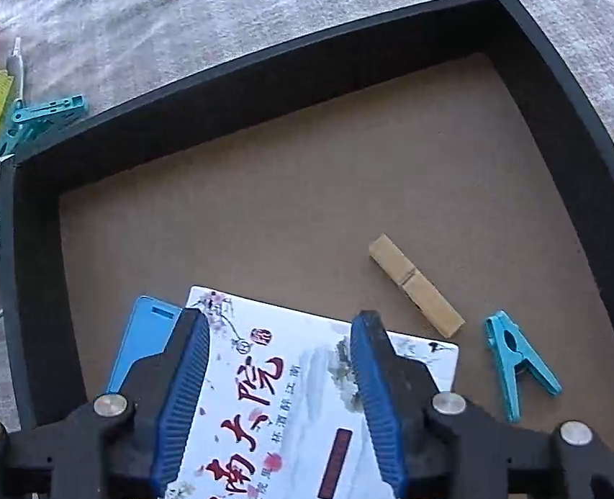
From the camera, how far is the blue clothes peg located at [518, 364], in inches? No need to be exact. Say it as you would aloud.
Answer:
Eight inches
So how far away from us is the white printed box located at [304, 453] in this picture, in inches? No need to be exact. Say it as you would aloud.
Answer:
Seven inches
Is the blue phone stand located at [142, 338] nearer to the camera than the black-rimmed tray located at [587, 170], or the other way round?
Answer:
The black-rimmed tray
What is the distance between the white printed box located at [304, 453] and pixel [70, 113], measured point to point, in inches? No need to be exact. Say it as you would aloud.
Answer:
Ten inches
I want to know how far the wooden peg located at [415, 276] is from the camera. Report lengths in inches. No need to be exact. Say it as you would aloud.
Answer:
Eight inches
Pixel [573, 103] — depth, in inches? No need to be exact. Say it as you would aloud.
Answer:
Seven inches
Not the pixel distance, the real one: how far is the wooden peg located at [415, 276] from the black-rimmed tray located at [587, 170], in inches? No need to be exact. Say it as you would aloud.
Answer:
Four inches
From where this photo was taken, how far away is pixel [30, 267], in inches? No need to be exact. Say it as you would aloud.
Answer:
Eight inches
